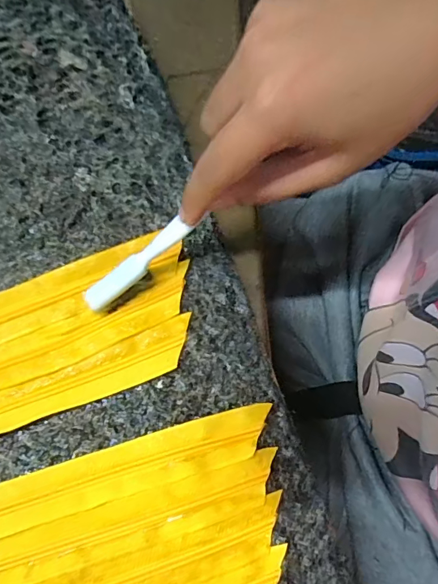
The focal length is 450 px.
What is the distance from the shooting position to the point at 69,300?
27.4cm

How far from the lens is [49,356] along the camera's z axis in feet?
0.864

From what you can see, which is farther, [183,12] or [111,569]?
[183,12]

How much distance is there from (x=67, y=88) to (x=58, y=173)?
6.1 centimetres

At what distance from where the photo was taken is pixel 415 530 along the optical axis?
0.345m

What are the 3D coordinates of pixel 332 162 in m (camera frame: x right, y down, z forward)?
(0.048, -0.052, 0.201)

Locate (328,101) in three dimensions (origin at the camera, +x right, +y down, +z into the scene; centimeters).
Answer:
(4.0, -6.7, 17.6)

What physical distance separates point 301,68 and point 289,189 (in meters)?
0.052

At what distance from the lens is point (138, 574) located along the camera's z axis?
22.2cm

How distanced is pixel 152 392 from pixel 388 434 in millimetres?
214

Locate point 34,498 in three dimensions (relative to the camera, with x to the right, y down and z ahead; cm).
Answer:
(-10.3, 11.6, 23.3)

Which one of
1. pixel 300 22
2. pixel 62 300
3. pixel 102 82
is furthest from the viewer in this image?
pixel 102 82

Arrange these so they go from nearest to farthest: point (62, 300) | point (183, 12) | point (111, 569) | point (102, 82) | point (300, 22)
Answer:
point (300, 22)
point (111, 569)
point (62, 300)
point (102, 82)
point (183, 12)

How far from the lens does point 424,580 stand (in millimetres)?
348

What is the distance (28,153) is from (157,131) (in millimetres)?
85

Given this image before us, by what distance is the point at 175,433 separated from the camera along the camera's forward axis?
0.816ft

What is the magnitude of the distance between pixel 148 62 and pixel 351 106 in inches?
7.99

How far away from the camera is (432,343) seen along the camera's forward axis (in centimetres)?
29.4

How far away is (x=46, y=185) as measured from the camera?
0.303m

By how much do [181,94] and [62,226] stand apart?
0.418 feet

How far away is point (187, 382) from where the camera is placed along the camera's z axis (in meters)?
0.262

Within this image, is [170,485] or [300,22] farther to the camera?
[170,485]

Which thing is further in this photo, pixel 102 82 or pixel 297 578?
pixel 102 82
